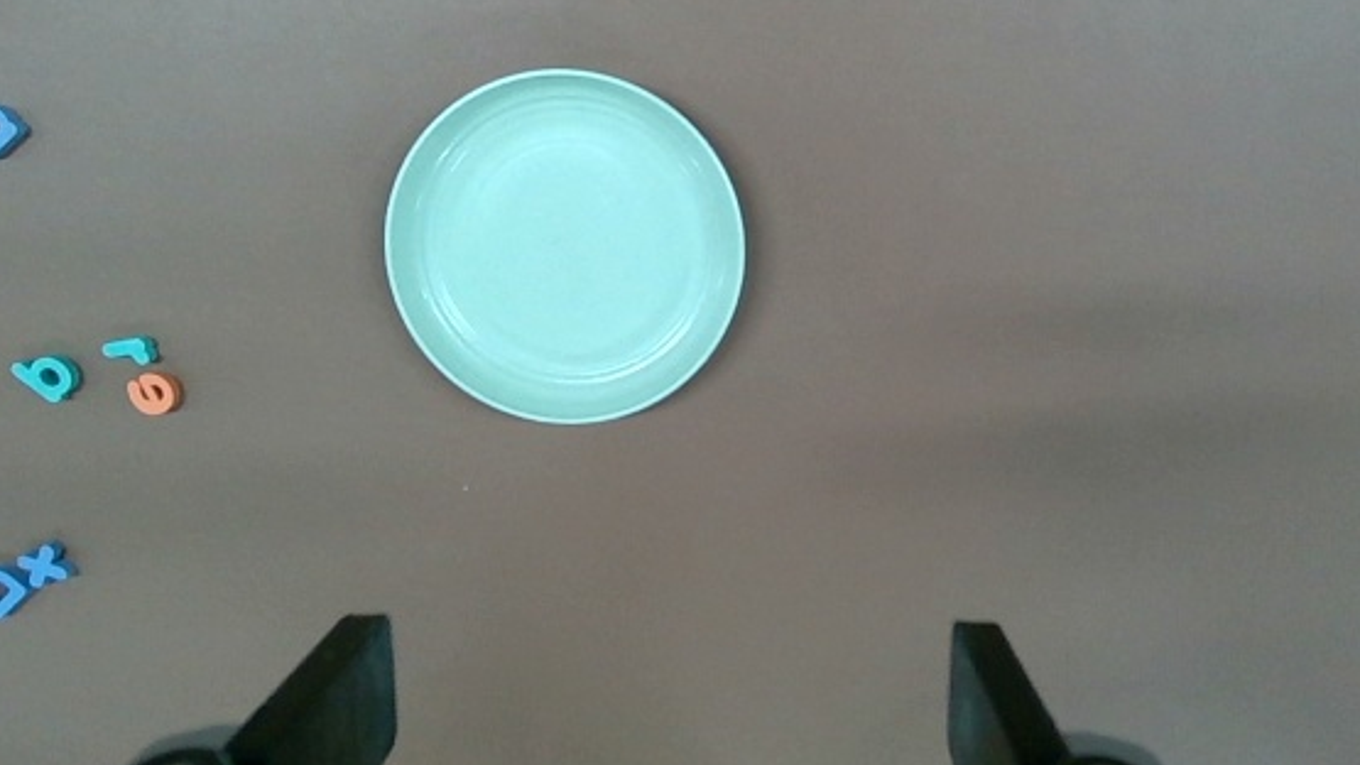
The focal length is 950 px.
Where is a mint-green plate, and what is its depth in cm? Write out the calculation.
Pixel: (567, 219)
Endpoints: (385, 246), (743, 246)
Size in pixels = 743 - 385 = 358 px
Actual size ≈ 19.9 cm
Depth = focal length * actual size / size in pixels = 950 * 19.9 / 358 = 52.8 cm
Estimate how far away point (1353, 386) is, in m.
0.574
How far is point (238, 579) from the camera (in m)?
0.593
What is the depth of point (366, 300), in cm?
55.6
